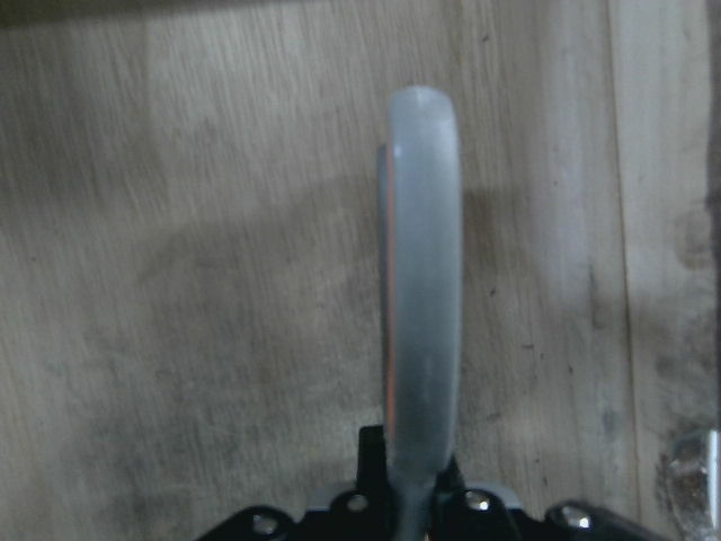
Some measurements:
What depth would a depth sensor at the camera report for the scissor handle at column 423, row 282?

About 9.3cm.

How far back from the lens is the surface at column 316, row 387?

About 16.2cm.

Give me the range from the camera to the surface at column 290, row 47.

About 14.6cm.

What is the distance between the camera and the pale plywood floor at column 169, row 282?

About 15.2cm.

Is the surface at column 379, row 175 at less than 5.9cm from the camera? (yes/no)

No.

